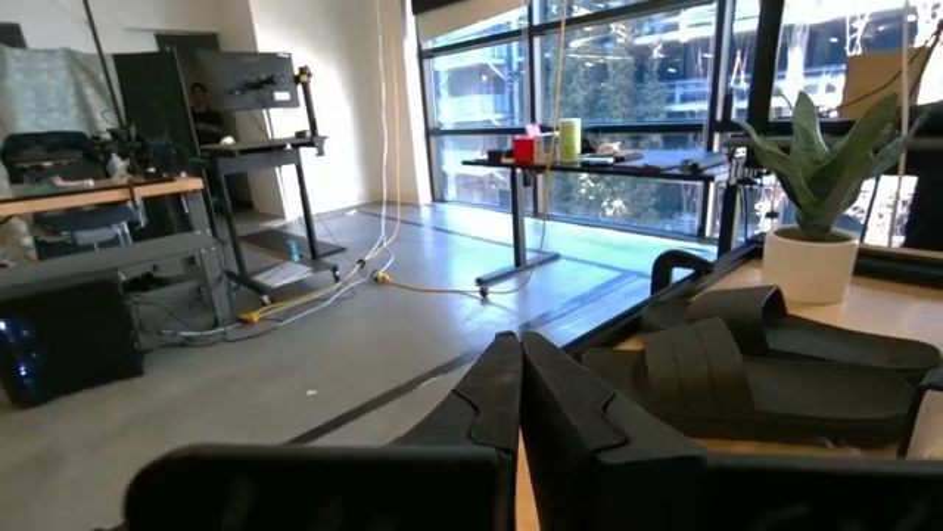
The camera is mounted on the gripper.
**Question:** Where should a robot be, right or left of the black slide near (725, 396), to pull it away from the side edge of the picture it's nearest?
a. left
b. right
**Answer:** a

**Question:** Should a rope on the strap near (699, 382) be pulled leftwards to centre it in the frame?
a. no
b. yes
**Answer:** b

